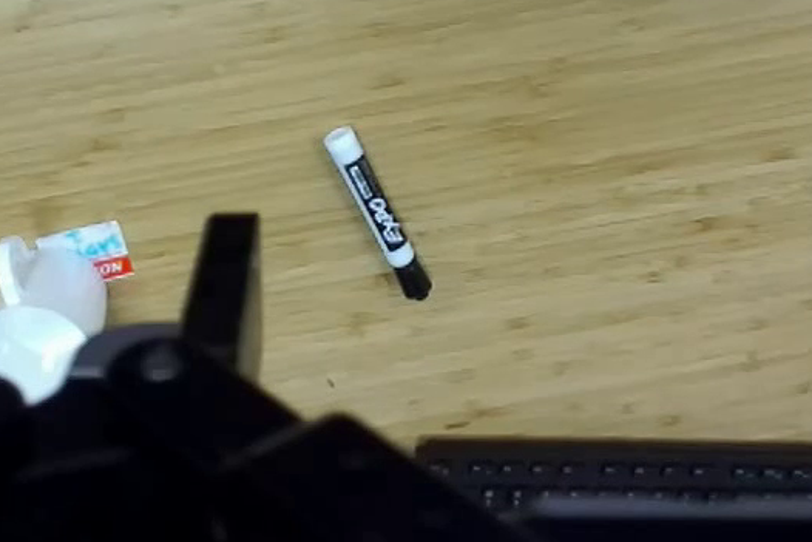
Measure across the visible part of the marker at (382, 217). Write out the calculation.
Physical span ≈ 11.7 cm
Edges: (335, 131), (425, 297)
Span in pixels = √((425 − 335)² + (297 − 131)²) = 189 px
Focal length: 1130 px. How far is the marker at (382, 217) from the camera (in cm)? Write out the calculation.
Depth = focal length × physical span ÷ span in pixels = 1130 × 11.7 ÷ 189 = 70.0 cm
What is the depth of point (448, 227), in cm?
69.6
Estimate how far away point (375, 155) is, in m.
0.676
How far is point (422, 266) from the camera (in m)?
0.676
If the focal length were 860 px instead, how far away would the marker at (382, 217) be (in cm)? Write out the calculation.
Depth = focal length × physical span ÷ span in pixels = 860 × 11.7 ÷ 189 = 53.2 cm
